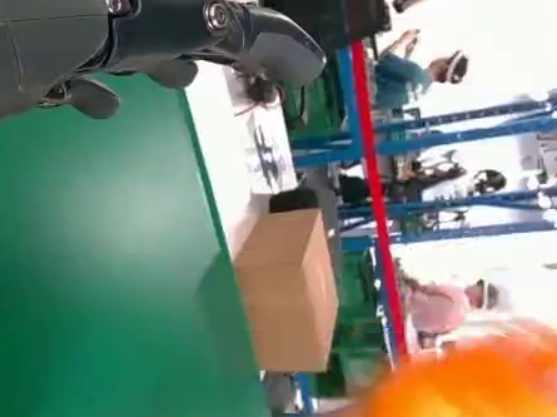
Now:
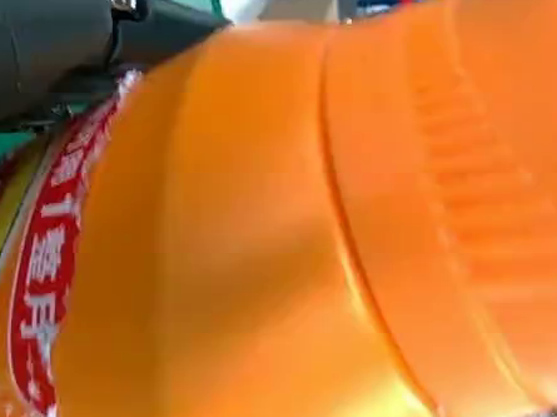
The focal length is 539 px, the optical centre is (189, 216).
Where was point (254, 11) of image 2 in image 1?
[246, 229]
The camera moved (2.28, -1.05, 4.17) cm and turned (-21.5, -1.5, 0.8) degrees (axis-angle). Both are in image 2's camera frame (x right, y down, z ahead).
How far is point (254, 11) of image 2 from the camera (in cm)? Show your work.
In image 1: (246, 229)
Lens distortion: small
Corrected for the turn = (246, 229) rotated by (21.5, 1.5, -0.8) degrees = (263, 17)
Shift in x = 263 − 254 = 9 px, too small to triangulate
Estimated depth ≈ 81.3 cm
